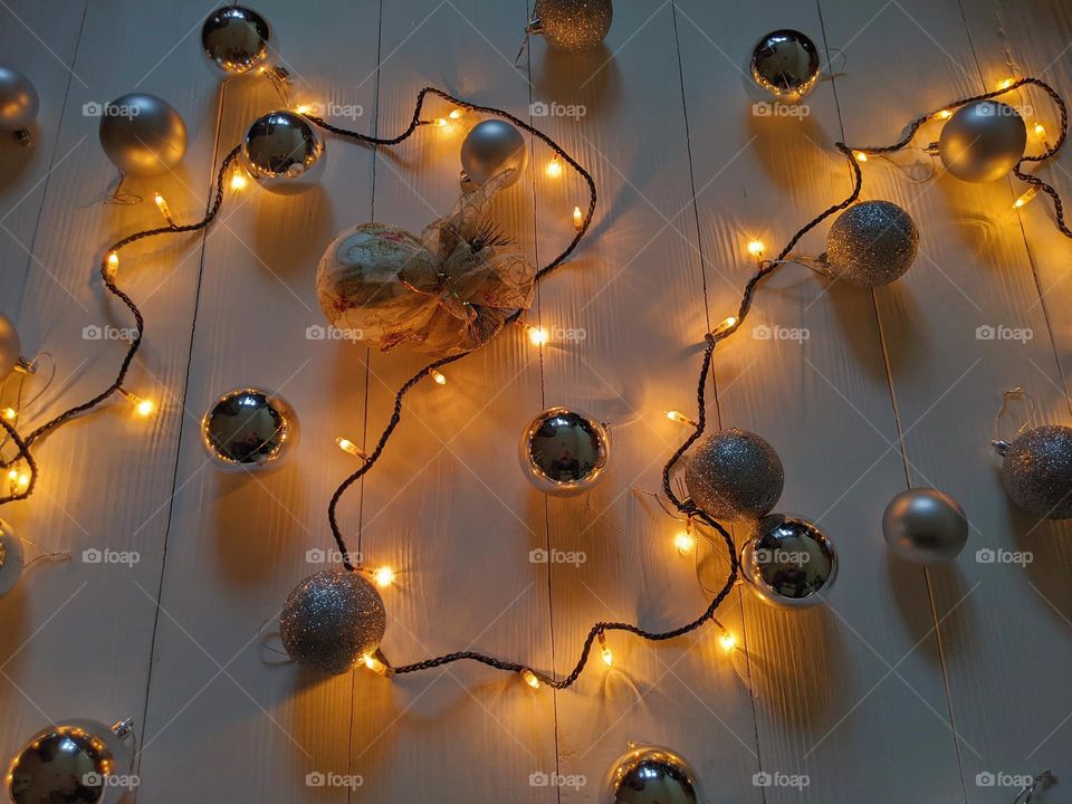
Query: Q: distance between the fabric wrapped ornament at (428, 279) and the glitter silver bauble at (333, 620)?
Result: 0.204 m.
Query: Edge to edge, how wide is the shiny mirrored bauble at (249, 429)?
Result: 0.058 m.
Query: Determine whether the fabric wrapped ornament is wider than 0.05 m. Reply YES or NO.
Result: YES.
